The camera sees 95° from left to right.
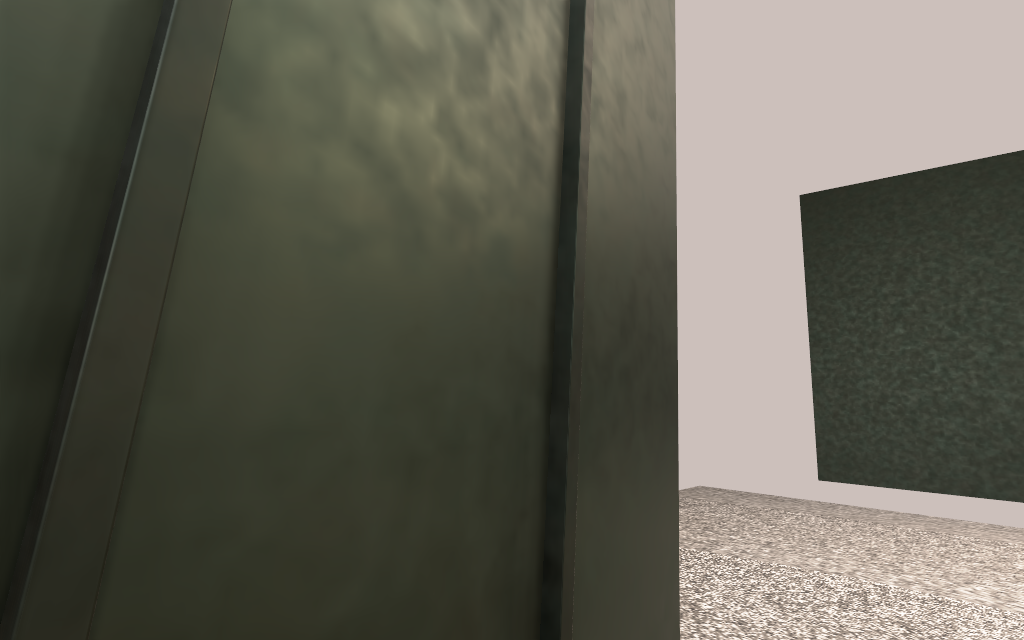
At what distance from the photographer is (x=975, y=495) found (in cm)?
496.5

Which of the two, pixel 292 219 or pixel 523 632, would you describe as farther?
pixel 523 632

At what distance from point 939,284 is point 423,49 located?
23.290 ft

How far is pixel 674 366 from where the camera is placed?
1.067 metres

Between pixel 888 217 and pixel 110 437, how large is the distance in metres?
7.625

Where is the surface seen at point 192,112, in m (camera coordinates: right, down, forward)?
(-0.201, -0.131, 0.298)

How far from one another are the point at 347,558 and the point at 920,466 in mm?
6913

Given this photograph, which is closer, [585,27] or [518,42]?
[518,42]

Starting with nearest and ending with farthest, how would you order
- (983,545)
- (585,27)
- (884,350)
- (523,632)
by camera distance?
(523,632) → (585,27) → (983,545) → (884,350)

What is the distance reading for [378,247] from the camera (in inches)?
17.36

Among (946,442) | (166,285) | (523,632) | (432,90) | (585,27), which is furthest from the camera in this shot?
(946,442)

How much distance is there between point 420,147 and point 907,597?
6.555 feet

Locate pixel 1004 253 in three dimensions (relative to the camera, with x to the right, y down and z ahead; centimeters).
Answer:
(542.5, -73.2, 521.1)

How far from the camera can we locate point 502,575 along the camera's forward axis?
545 millimetres

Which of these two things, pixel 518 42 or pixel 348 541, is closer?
pixel 348 541

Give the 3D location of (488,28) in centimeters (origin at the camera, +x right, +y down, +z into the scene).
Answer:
(-3.0, -37.2, 60.3)

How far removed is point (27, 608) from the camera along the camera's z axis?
22.5 centimetres

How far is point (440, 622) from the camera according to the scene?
466mm

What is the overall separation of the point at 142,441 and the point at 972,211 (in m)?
7.674

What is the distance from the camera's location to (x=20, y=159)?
25.6 cm

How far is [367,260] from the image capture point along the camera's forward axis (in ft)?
1.411

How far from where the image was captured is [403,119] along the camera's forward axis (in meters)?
0.477

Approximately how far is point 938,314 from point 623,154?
651.4cm
